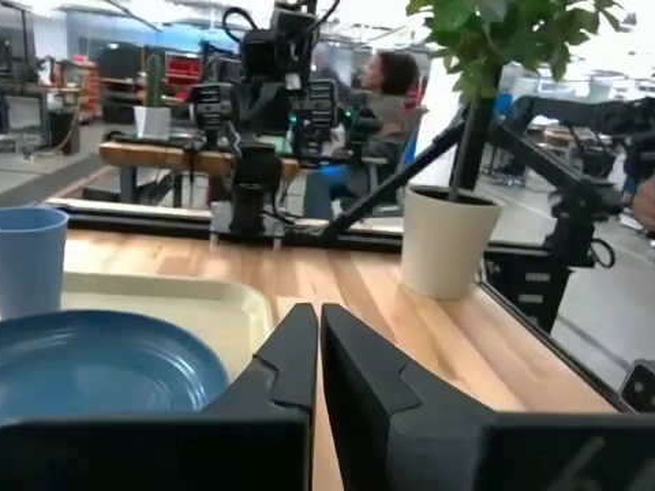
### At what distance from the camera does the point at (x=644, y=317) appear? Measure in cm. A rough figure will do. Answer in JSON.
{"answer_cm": 304}

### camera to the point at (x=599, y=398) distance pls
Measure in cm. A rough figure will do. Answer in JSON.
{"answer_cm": 45}

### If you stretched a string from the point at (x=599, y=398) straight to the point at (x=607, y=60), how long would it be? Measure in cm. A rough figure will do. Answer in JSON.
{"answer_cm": 544}

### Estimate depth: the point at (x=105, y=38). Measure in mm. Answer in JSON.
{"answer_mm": 4644}

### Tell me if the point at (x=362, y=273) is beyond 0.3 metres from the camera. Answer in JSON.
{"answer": true}

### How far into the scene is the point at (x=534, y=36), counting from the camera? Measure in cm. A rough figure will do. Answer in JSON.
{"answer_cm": 53}

